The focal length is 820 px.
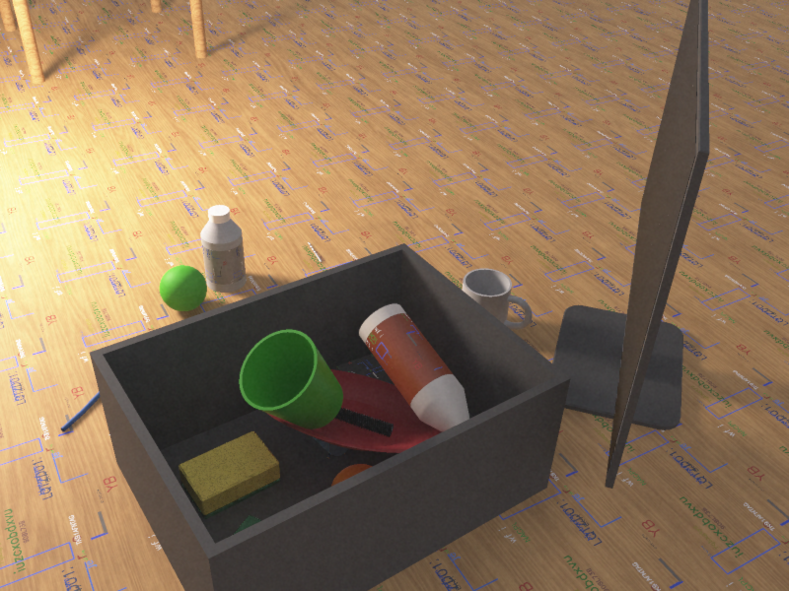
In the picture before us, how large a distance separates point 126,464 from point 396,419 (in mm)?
301

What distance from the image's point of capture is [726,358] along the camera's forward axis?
3.741 feet

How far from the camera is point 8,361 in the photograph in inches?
42.84

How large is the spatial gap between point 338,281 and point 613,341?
414 mm

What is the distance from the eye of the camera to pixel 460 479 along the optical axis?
2.687ft

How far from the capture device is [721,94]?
1909 mm

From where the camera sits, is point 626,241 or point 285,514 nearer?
point 285,514

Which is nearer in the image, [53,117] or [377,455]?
[377,455]

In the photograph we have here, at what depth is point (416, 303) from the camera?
40.95 inches

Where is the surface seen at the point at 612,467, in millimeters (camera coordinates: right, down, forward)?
(218, 171, 814)

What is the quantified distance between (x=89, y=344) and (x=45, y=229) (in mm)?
330

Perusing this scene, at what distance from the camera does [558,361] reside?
3.632ft

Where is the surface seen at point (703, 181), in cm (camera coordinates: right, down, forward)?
(58.9, -21.7, 155.7)

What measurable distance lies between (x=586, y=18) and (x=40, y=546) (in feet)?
6.656

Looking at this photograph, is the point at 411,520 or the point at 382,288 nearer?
the point at 411,520

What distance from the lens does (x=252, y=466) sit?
90.8 cm

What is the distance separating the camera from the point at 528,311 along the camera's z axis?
3.676 feet
